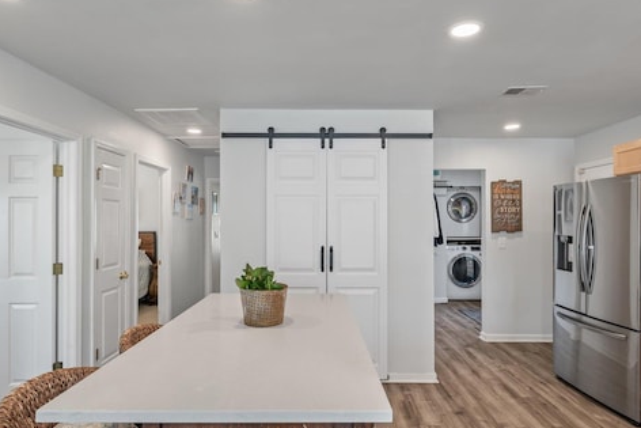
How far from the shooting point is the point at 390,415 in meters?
0.97

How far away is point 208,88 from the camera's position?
3.27m

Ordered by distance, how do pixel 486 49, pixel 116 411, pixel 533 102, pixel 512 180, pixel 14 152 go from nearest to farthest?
pixel 116 411 → pixel 486 49 → pixel 14 152 → pixel 533 102 → pixel 512 180

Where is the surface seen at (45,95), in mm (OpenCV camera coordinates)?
(-1845, -789, 2861)

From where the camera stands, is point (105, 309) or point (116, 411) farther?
point (105, 309)

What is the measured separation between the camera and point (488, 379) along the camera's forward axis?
3896 mm

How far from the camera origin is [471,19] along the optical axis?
2.20 metres

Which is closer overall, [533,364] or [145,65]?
[145,65]

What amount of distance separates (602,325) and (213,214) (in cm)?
535

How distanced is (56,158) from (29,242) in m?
0.65

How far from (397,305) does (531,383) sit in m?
1.32

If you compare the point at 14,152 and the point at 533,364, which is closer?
the point at 14,152

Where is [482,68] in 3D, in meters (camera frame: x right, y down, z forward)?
(1.05, -0.94, 2.91)

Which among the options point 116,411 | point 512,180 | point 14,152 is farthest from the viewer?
point 512,180

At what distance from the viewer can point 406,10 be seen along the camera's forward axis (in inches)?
82.4

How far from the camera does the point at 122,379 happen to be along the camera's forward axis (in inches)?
45.5

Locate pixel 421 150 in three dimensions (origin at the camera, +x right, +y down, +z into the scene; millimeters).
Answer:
(881, -555, 3886)

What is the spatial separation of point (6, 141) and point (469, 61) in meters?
3.24

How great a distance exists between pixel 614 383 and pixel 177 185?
15.7ft

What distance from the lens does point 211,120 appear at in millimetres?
4245

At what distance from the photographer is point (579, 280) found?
11.7ft

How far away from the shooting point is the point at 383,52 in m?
2.59

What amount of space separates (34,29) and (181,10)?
2.77ft
